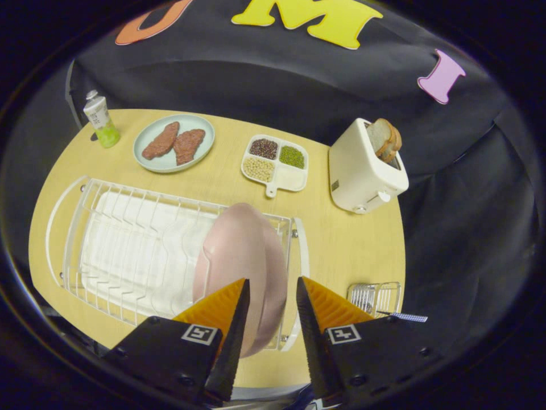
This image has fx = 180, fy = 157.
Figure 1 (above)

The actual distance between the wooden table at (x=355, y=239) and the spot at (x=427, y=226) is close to 0.64 m.
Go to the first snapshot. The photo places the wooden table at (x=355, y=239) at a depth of 0.43 m.
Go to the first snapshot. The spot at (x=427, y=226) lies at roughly 0.69 m from the camera.
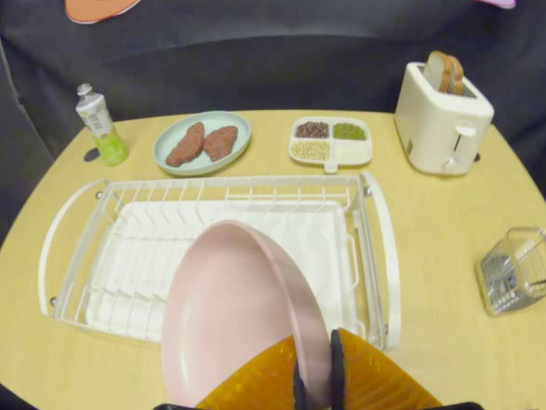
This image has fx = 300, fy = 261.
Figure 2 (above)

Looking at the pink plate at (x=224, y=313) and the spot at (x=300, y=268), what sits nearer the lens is the pink plate at (x=224, y=313).
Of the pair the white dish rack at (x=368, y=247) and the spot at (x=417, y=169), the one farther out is the spot at (x=417, y=169).
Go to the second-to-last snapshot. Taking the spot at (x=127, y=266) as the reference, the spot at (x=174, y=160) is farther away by 0.14 m.
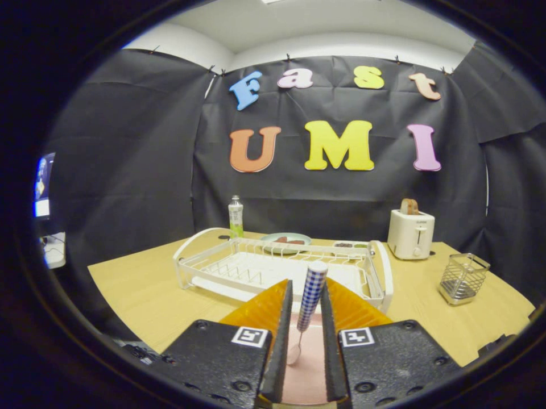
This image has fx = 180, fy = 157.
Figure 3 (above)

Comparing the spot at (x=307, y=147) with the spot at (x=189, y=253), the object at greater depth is the spot at (x=307, y=147).
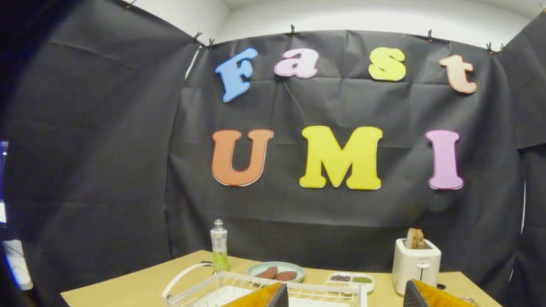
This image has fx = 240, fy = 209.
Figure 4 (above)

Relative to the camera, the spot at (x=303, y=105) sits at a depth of 1.11 m.
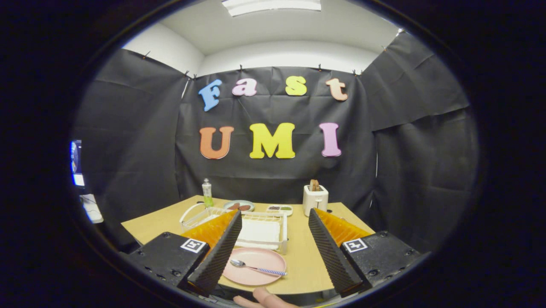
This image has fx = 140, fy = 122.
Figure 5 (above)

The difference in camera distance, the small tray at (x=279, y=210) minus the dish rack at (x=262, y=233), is 0.29 m.
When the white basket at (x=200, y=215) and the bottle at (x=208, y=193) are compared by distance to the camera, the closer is the white basket.
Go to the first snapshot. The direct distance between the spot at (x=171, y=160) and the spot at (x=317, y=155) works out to 0.41 m.
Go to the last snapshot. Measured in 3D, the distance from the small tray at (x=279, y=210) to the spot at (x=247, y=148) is 0.58 m.
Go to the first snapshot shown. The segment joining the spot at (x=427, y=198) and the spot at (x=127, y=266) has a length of 1.20 m.
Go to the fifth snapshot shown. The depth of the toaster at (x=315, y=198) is 0.68 m.
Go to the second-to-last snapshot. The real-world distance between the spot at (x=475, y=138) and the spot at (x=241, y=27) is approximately 1.64 m.
